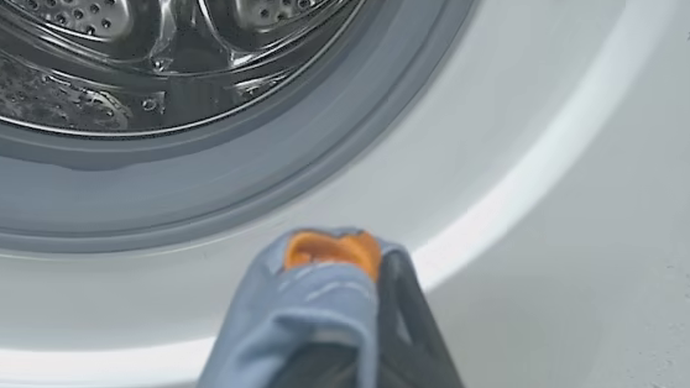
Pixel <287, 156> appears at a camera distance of 0.27 m.
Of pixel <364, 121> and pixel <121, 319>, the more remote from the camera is pixel <121, 319>.
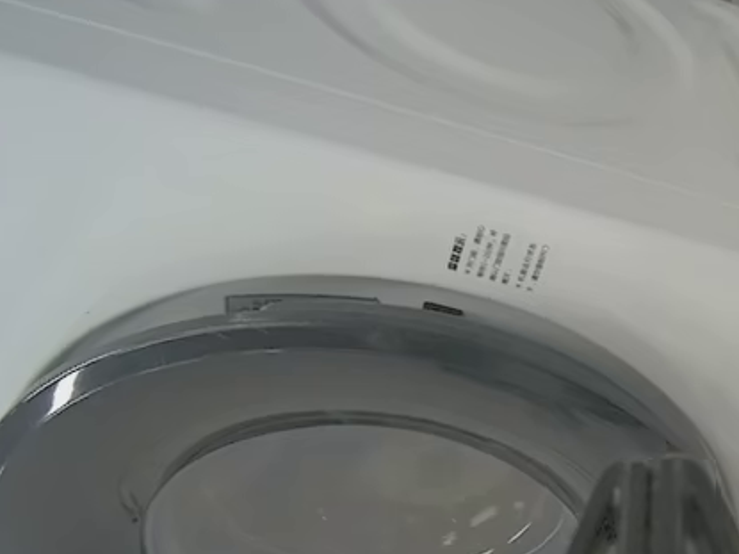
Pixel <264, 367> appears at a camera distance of 0.47 m.
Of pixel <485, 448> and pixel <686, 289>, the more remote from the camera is pixel <485, 448>.
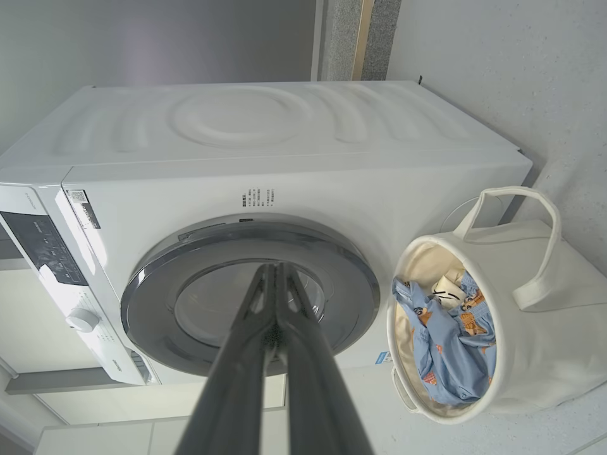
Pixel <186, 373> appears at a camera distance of 0.69 m.
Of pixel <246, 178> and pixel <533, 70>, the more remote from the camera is pixel <533, 70>.
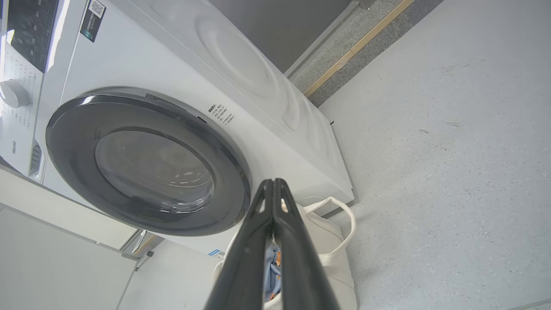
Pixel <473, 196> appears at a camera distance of 0.42 m.
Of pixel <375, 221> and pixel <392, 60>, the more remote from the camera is pixel <392, 60>.
